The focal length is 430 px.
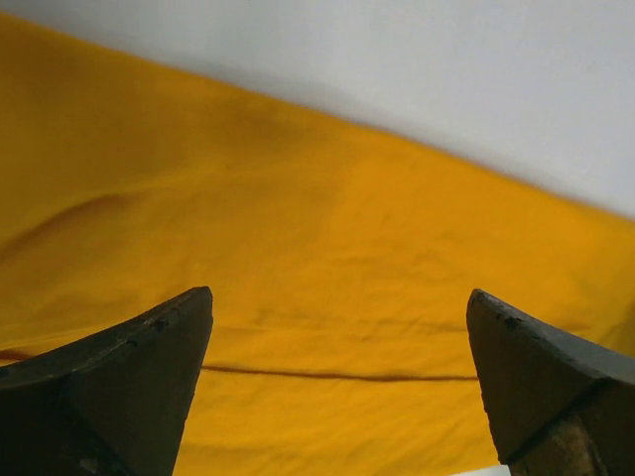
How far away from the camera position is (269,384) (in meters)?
0.23

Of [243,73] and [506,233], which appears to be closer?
[243,73]

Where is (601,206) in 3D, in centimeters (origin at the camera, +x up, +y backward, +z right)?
(2.4, -30.9, 21.6)

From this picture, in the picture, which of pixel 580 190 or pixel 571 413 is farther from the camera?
pixel 580 190

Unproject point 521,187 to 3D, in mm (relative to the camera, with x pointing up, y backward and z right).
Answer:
(32, -264, 130)

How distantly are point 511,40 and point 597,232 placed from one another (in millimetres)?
175

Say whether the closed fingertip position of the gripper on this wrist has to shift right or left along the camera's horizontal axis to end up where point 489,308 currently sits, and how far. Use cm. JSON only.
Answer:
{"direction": "right", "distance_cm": 4.4}

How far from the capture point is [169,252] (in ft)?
0.62

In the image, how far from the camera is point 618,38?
0.26 meters

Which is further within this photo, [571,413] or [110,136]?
[110,136]

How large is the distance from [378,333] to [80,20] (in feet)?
0.68

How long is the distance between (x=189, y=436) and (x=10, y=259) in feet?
0.40

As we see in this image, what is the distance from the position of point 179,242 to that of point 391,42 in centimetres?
13.4

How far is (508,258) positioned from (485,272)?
0.02 meters

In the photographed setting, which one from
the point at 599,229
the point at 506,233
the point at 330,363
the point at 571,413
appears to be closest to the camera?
the point at 571,413

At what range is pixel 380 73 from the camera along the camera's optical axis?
20.2 cm

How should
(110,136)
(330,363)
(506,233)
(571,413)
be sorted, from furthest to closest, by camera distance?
(506,233) > (330,363) > (110,136) > (571,413)

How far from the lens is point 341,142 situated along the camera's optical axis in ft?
0.67

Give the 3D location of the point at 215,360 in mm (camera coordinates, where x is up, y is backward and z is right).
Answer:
(-62, -217, -51)

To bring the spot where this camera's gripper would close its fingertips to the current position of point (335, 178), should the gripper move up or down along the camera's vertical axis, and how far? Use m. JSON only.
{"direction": "up", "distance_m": 0.050}

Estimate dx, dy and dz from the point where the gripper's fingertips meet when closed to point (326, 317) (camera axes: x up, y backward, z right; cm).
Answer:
(-2.4, -8.7, -0.1)

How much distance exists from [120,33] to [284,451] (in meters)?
0.23

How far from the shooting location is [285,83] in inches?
7.34

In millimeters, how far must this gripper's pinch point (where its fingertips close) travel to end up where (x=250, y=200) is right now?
71

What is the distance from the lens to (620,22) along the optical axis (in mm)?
254

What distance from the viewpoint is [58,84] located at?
15.5 cm

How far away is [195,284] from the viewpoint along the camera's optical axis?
19.9 cm
